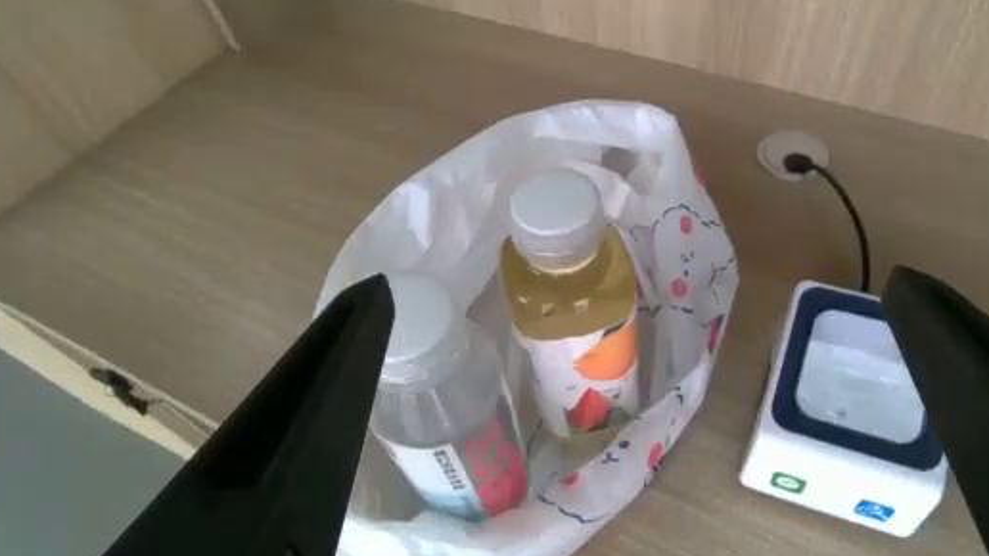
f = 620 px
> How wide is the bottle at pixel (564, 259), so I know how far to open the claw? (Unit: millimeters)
57
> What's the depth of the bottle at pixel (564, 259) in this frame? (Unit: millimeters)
255
